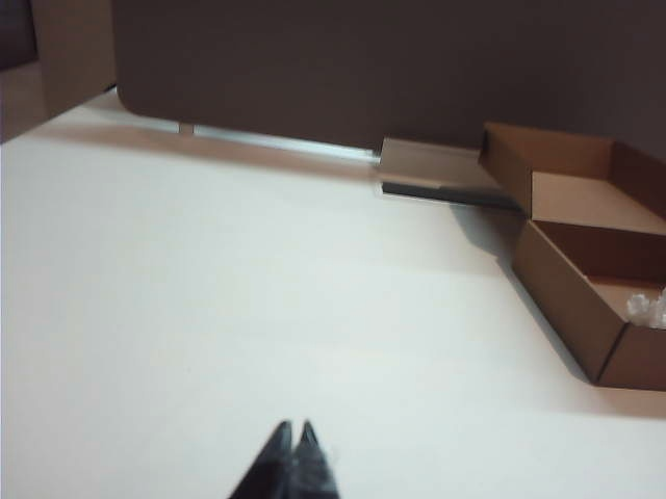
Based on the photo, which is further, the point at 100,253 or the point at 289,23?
the point at 289,23

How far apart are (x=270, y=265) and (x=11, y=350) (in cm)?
21.6

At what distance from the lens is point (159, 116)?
756 millimetres

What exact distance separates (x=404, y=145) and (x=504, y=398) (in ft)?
1.56

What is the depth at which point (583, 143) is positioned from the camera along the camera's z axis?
678 millimetres

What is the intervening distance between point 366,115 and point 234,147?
217 millimetres

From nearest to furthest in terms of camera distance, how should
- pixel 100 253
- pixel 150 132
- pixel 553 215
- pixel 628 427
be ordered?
pixel 628 427 → pixel 100 253 → pixel 553 215 → pixel 150 132

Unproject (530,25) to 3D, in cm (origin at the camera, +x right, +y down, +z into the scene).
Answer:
(26.8, -32.1, 67.7)

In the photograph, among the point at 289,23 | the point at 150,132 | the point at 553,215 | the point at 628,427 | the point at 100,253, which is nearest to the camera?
the point at 628,427

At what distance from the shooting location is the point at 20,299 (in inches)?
14.53

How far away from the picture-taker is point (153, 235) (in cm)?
48.2

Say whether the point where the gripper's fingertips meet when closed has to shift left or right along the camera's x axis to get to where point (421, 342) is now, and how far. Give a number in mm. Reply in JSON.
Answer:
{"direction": "right", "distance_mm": 76}

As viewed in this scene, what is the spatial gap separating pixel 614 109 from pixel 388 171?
0.36 m

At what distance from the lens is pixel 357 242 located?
0.53 metres

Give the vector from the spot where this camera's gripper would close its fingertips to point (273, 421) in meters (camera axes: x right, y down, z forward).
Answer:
(-0.035, 0.072, 0.209)

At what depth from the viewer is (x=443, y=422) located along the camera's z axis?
32.4 centimetres

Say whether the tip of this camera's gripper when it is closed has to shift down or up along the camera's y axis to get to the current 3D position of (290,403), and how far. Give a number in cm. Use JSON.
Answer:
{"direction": "down", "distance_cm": 6.5}

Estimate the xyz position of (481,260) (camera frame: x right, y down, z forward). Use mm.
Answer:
(160, 11, 541)

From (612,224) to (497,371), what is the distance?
27.1 centimetres

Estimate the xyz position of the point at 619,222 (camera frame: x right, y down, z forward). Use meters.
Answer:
(0.317, -0.032, 0.542)

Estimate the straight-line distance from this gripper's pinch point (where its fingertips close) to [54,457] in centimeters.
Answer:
23.6

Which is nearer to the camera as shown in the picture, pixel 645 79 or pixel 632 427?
pixel 632 427

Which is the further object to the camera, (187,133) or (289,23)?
(187,133)

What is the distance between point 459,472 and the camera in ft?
0.96

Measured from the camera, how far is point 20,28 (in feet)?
9.78

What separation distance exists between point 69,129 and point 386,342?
1.993 ft

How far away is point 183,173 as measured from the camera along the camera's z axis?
63.3cm
